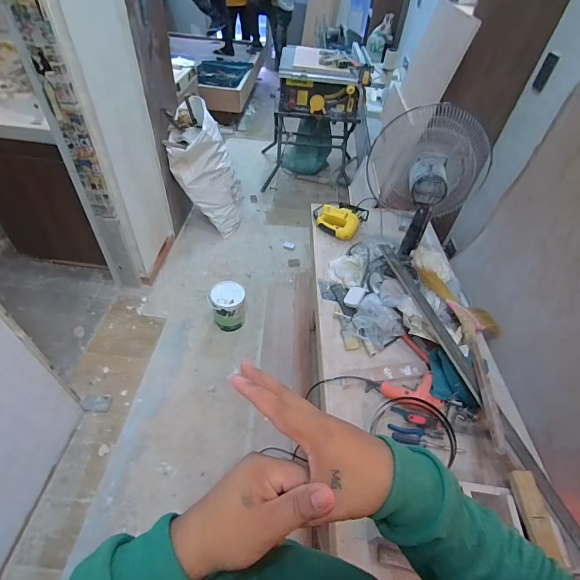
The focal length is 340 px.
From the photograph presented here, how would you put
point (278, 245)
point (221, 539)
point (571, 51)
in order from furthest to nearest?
point (278, 245), point (571, 51), point (221, 539)

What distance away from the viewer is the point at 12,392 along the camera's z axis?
101.0cm

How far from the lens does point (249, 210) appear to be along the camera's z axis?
7.839 ft

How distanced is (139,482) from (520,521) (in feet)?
3.942

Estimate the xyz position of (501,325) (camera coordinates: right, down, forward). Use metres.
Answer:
(0.834, 0.141, 1.346)

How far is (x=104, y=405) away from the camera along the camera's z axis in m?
1.449

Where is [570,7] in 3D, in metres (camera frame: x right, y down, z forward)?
(0.987, -0.994, 1.198)

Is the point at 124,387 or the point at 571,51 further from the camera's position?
the point at 124,387

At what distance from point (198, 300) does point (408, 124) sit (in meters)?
1.336

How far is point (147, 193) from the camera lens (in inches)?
68.69

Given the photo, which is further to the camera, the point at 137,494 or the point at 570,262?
the point at 137,494

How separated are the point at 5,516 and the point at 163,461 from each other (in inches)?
18.46

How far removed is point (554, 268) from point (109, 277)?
81.22 inches

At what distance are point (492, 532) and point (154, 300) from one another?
1.776 m

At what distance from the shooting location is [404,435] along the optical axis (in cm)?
95.5

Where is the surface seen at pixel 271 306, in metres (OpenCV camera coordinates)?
(-0.102, 0.090, 1.861)

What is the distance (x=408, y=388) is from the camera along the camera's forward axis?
1.022 m

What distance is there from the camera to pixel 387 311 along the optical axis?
115.1cm

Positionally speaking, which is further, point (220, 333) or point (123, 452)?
point (220, 333)

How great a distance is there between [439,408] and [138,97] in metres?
1.725

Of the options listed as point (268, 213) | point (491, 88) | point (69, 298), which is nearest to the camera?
point (491, 88)

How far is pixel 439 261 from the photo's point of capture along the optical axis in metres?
1.309

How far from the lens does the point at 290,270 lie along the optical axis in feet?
6.696
